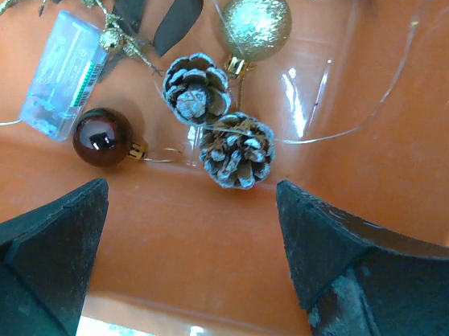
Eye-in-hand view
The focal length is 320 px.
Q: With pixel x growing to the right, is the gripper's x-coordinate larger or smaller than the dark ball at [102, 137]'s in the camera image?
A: larger
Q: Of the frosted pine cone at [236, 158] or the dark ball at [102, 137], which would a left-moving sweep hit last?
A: the dark ball
